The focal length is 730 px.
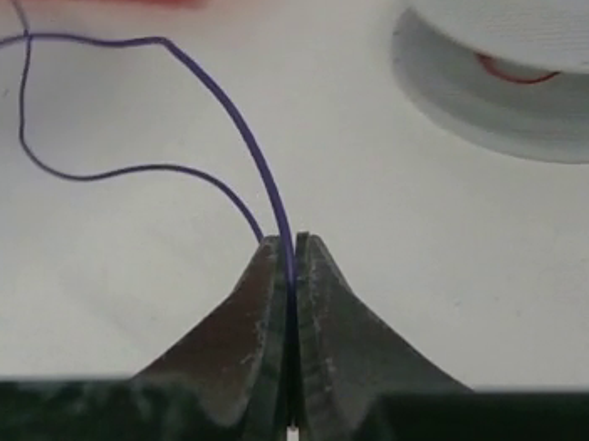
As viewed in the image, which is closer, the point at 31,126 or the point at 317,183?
the point at 317,183

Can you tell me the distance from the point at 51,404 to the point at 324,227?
34.6 centimetres

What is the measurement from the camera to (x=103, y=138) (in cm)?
43.5

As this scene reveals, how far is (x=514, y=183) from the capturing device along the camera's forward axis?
38.9cm

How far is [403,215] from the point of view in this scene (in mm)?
380

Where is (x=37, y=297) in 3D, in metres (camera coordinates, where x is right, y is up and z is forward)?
(-0.127, -0.037, 0.361)

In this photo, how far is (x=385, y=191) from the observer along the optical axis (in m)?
0.392

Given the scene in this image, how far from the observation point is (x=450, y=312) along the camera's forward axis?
341mm

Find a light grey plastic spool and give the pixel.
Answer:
(569, 5)

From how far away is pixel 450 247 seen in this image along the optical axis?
0.364m

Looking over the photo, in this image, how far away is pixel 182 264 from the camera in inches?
14.55

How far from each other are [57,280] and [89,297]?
2.1 cm

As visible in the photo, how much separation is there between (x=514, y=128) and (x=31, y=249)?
0.274 metres

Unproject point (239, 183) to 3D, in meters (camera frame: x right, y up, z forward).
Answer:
(-0.031, 0.021, 0.402)

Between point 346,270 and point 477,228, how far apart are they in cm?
7.2

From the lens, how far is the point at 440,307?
34.3cm

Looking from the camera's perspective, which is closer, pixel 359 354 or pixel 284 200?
pixel 359 354

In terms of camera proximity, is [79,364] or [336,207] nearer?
[79,364]
